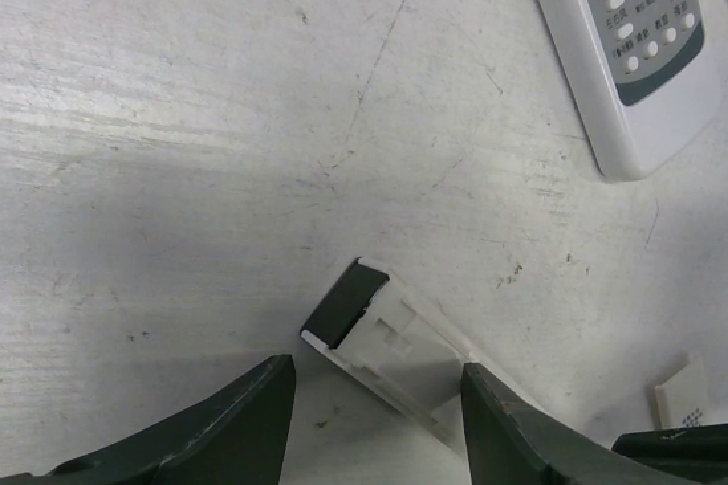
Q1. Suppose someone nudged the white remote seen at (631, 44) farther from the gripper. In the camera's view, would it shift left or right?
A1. Right

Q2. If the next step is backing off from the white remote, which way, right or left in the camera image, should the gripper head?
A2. Left

